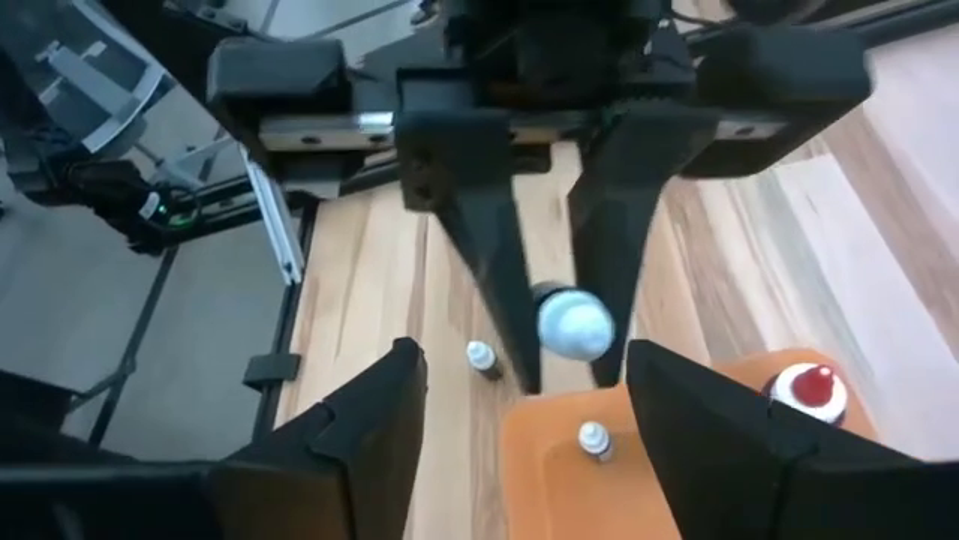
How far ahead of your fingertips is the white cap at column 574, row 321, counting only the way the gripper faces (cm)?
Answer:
Around 1.4cm.
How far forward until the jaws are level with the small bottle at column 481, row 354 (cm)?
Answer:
Around 21.7cm.
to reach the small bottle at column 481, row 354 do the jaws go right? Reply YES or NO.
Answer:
NO.
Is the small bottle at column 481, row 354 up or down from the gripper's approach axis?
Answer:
Down.
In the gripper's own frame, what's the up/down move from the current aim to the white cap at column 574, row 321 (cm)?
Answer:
Up 0.2cm.
